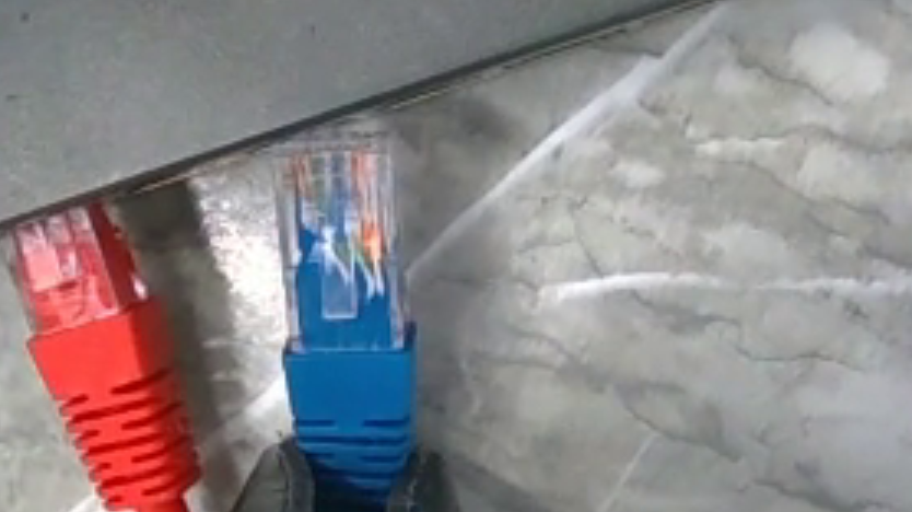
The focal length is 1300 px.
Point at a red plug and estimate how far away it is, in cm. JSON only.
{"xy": [103, 342], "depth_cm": 14.0}
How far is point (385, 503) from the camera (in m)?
0.130
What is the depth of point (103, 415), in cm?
14.4
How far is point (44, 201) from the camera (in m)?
0.130
